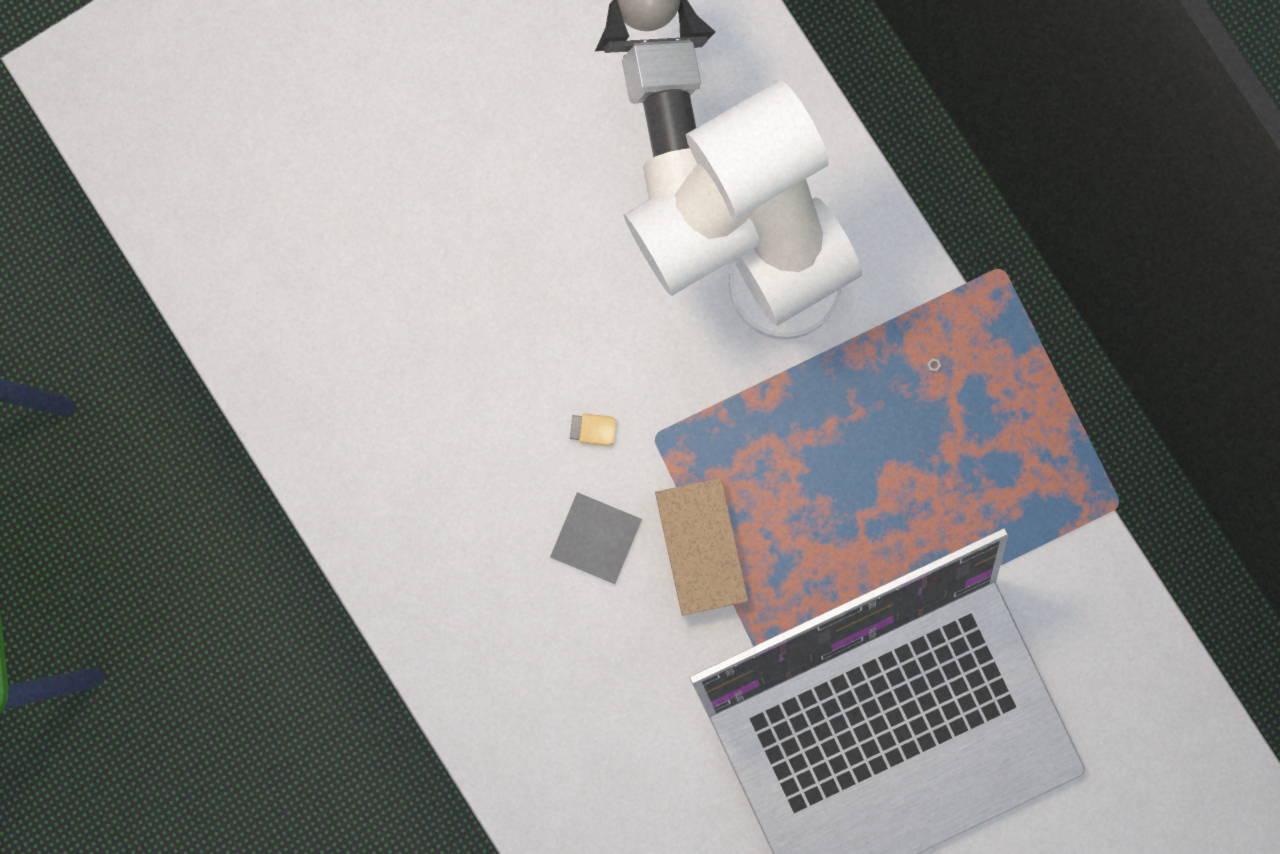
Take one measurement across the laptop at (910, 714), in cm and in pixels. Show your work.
True span ≈ 33.8 cm
Edges: (745, 793), (1031, 657)
Apparent span = √((1031 - 745)² + (793 - 657)²) = 317 px
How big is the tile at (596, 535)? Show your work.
True span ≈ 7.6 cm
Edges: (582, 570), (609, 505)
Apparent span = √((609 - 582)² + (570 - 505)²) = 70 px
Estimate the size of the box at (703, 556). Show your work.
True span ≈ 13.4 cm
Edges: (688, 484), (715, 608)
Apparent span = √((715 - 688)² + (608 - 484)²) = 127 px
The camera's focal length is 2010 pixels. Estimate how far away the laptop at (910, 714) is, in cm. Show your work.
Depth = focal length · true span / apparent span = 2010 · 33.8 / 317 = 214.3 cm
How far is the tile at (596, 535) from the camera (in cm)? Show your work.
Depth = focal length · true span / apparent span = 2010 · 7.6 / 70 = 218.2 cm
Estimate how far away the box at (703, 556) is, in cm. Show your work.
Depth = focal length · true span / apparent span = 2010 · 13.4 / 127 = 212.1 cm
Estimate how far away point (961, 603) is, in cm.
214.8
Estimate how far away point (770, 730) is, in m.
2.138
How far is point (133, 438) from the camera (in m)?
2.807
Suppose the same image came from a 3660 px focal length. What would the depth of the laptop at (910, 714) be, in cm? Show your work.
Depth = focal length · true span / apparent span = 3660 · 33.8 / 317 = 390.2 cm
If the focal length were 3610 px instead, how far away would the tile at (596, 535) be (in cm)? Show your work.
Depth = focal length · true span / apparent span = 3610 · 7.6 / 70 = 391.9 cm
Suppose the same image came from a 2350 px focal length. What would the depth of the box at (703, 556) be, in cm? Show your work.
Depth = focal length · true span / apparent span = 2350 · 13.4 / 127 = 248.0 cm
